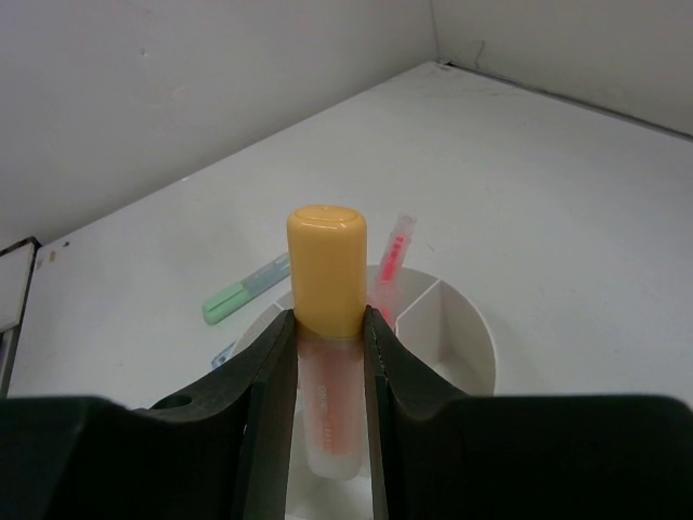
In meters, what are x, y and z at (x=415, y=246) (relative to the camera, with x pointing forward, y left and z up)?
(0.408, -0.063, 0.016)

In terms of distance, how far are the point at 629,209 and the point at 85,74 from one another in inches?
26.02

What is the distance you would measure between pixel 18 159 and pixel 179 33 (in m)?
0.280

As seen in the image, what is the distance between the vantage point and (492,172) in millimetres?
460

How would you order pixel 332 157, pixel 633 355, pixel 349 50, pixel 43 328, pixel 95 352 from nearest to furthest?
pixel 633 355 < pixel 95 352 < pixel 43 328 < pixel 332 157 < pixel 349 50

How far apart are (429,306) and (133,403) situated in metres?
0.274

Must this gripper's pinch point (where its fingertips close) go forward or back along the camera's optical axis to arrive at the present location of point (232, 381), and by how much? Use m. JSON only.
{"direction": "back", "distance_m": 0.065}

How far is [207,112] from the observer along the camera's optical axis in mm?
656

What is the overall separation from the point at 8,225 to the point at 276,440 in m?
0.713

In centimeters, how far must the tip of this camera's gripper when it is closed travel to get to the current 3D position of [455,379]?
15.6

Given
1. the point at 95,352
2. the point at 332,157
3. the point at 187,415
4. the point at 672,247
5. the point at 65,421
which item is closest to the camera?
the point at 65,421

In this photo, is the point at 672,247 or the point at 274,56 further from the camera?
the point at 274,56

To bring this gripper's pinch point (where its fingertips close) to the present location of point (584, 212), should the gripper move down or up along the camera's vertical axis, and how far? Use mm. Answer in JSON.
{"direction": "up", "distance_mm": 64}

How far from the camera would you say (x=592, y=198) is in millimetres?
391

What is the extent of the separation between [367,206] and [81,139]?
43.3 cm

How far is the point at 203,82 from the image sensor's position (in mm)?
632

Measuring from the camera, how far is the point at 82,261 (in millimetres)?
562

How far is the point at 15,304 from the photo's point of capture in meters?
0.521

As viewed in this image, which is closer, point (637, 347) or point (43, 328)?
point (637, 347)

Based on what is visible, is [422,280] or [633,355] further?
[633,355]

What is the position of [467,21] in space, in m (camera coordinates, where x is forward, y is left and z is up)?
(0.665, -0.186, 0.380)

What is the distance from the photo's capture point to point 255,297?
0.415 m

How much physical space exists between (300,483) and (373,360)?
0.199 m

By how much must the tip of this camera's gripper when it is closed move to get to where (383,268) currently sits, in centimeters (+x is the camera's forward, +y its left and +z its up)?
(4.2, -2.1, 1.7)

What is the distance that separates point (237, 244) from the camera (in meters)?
0.490

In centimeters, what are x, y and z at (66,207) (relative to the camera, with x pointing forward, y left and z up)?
(63.6, 42.3, 8.4)

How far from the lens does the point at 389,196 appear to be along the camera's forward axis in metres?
0.478
